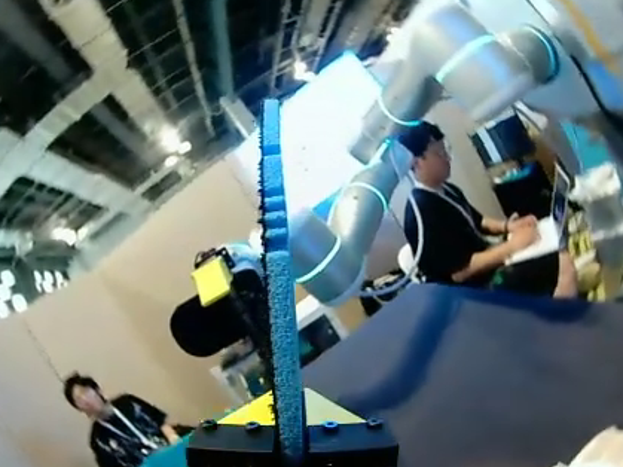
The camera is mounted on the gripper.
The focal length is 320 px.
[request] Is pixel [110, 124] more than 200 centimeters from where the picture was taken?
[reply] yes
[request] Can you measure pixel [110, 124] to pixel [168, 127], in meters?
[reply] 1.325 meters
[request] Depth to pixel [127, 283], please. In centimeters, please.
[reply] 228.1 centimeters
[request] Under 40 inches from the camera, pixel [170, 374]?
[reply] no
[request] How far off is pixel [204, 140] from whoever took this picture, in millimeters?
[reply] 6437 millimeters
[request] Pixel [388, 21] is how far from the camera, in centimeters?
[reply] 546.9 centimeters
